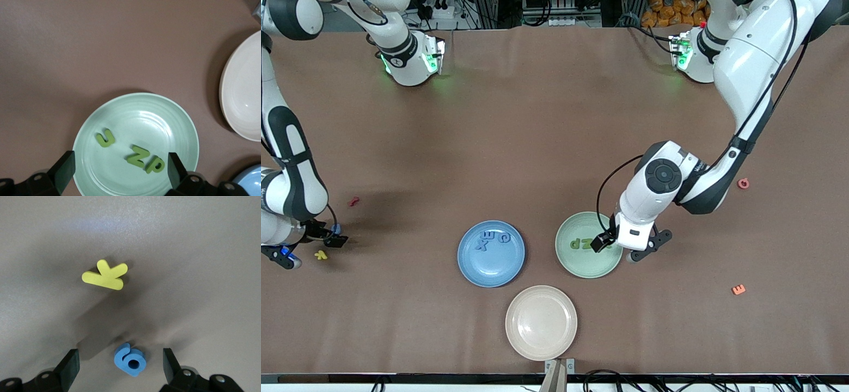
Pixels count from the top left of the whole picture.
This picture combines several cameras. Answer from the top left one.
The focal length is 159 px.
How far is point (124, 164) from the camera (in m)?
0.256
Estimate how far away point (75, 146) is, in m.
0.215
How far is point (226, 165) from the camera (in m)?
0.306
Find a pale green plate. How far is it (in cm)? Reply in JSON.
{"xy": [134, 118], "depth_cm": 25.1}
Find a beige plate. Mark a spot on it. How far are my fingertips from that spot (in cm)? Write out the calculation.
Where the fingertips would meet: at (122, 159), depth ≈ 16.4 cm
Beige plate: at (244, 94), depth ≈ 29.0 cm
Forward = object depth - fingertip depth = 29.0 - 16.4 = 12.6 cm
Right of the fingertips ≈ 22.0 cm
Down from the fingertips ≈ -7.3 cm
Straight-line distance = √(forward² + right² + down²) = √(12.6² + 22.0² + (-7.3)²) = 26.4 cm
